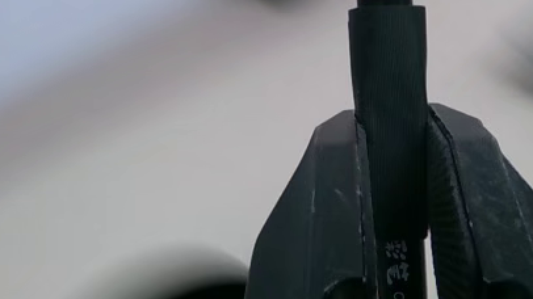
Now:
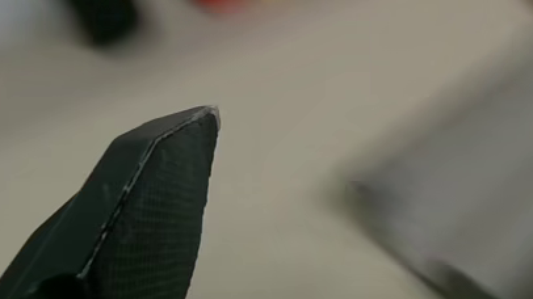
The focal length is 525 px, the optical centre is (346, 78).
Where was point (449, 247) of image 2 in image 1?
out of view
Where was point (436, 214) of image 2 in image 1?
out of view
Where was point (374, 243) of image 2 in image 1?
out of view
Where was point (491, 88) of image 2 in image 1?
out of view
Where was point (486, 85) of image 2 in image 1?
out of view
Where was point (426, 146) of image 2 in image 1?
out of view
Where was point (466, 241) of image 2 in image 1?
out of view
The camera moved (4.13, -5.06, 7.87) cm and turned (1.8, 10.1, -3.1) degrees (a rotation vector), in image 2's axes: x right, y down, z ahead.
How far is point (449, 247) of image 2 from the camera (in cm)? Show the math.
Same point in image 1: out of view, so can't triangulate
Estimated depth ≈ 23.8 cm
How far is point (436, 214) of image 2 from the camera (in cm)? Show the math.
Same point in image 1: out of view, so can't triangulate
Estimated depth ≈ 25.3 cm
